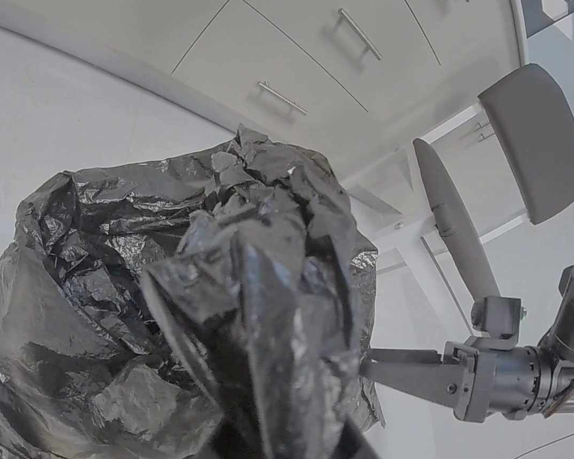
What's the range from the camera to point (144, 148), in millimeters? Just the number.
521

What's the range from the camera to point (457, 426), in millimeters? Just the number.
969

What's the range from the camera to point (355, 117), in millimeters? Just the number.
696

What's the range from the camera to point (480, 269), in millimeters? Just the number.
344

